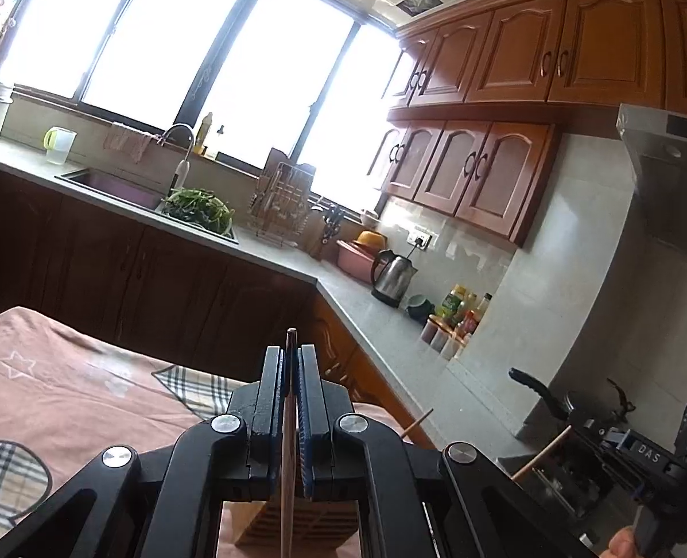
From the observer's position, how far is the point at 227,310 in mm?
1375

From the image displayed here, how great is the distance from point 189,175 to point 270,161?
0.418 meters

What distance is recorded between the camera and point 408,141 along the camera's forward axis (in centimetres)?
169.2

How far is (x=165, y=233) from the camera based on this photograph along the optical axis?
3.835 ft

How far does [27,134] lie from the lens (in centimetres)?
116.8

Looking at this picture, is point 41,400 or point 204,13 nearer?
point 41,400

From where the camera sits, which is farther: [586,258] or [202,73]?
[202,73]

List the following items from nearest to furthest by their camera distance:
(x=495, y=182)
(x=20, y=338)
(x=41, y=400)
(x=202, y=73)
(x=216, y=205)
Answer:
(x=41, y=400) → (x=20, y=338) → (x=495, y=182) → (x=216, y=205) → (x=202, y=73)

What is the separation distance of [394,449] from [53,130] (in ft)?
5.698

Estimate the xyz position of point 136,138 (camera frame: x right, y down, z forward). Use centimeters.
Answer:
(-99.8, -69.6, 142.8)

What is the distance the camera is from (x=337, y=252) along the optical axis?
6.317ft

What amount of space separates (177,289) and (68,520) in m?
1.365

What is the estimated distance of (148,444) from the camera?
1.228ft

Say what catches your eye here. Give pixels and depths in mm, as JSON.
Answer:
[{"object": "wooden utensil holder", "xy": [303, 523], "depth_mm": 321}, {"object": "pink-clothed desk", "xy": [34, 406], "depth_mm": 297}]

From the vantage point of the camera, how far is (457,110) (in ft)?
4.290

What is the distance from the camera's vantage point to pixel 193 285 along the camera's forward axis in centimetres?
128.6

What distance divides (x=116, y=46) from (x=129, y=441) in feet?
6.755

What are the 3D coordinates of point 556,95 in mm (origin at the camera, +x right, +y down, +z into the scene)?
(665, -527, 817)
